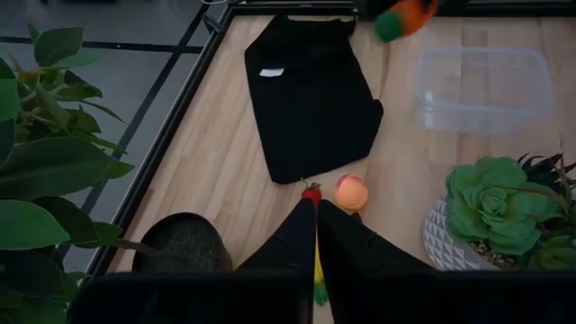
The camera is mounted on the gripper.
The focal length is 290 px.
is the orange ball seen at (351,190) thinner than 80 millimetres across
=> Yes
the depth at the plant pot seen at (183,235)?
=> About 397 millimetres
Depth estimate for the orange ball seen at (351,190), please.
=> About 425 millimetres
